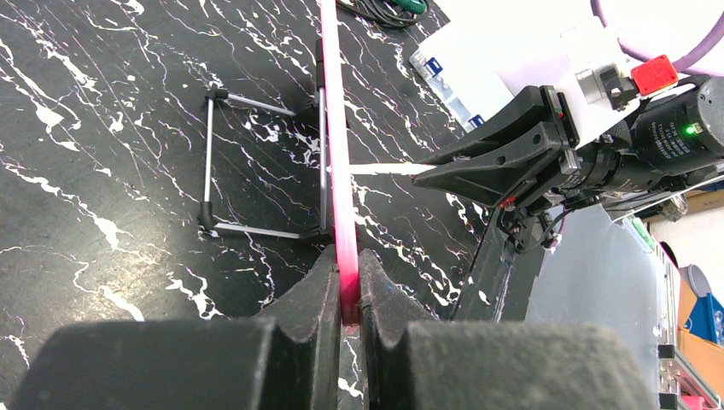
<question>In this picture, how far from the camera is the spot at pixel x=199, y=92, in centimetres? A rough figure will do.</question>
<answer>39 centimetres</answer>
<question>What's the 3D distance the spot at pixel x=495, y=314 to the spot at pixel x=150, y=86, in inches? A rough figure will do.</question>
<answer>20 inches</answer>
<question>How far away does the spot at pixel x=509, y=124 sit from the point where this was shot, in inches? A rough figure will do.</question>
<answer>12 inches</answer>
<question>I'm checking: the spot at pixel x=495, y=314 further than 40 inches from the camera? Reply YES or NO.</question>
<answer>NO</answer>
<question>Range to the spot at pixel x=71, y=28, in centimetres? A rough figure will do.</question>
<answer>34 centimetres</answer>
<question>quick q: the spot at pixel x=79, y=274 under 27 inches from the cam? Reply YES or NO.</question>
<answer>YES</answer>
